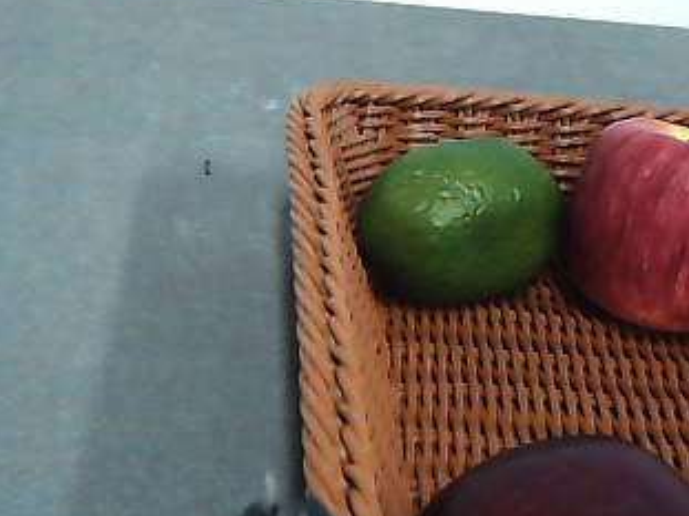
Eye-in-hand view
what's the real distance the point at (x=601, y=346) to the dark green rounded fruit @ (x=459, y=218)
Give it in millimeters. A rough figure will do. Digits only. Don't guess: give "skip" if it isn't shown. 72
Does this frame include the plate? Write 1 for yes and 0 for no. 0
